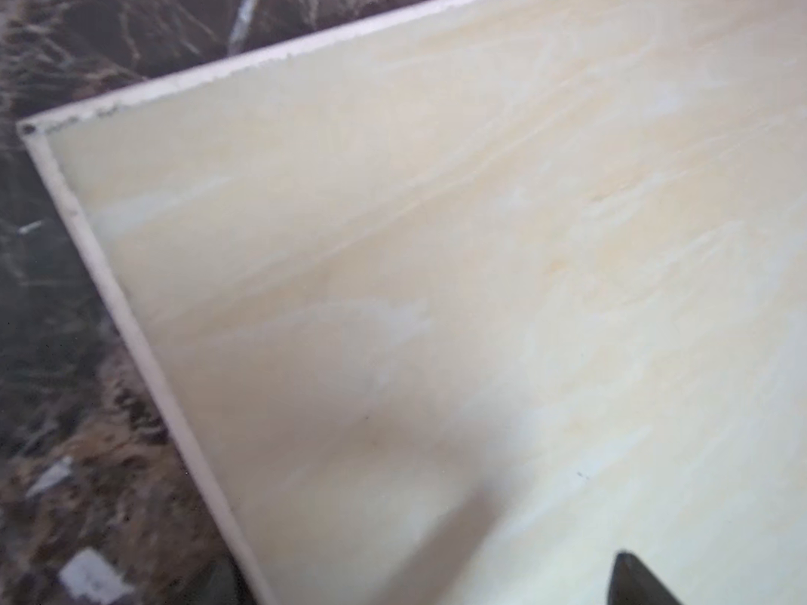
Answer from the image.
Q: lateral offset of the pale wooden board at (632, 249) from the end effector's fingertips. Report lengths in centimetres. Round it. Answer: 6cm to the right
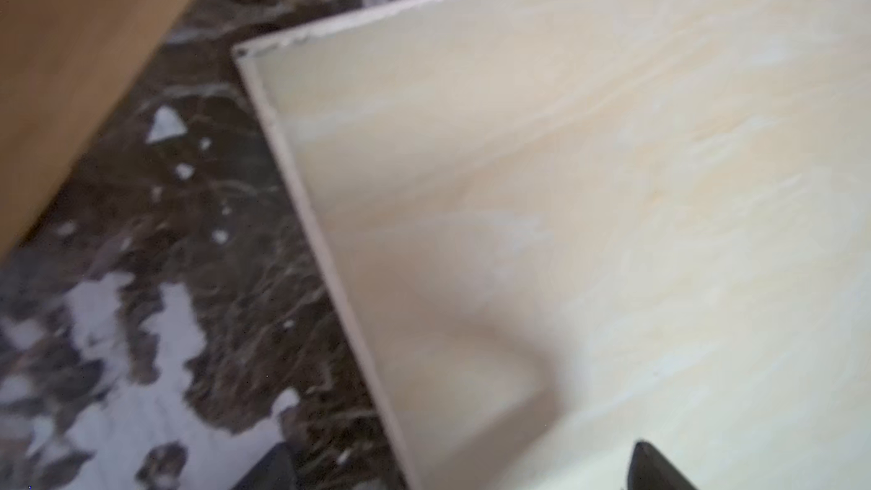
Q: lateral offset of the pale wooden board at (679, 174) from the end effector's fingertips. Report lengths in centimetres. Round it. Answer: 6cm to the right
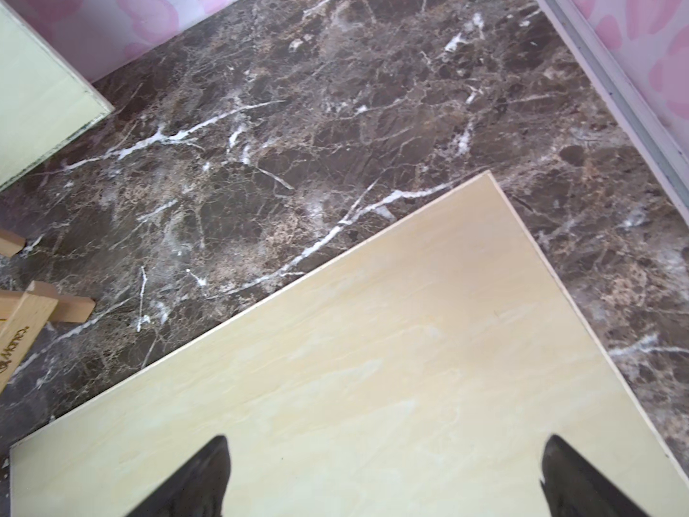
Q: lateral offset of the easel at (21, 312) from the end effector's fingertips. Report lengths in centimetres. Round it. Answer: 28cm to the left
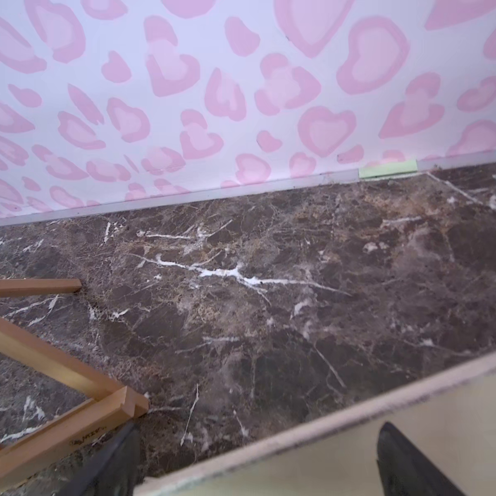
Q: lateral offset of the small easel from the end effector's fingertips. Report lengths in centimetres. Round it. Answer: 25cm to the left
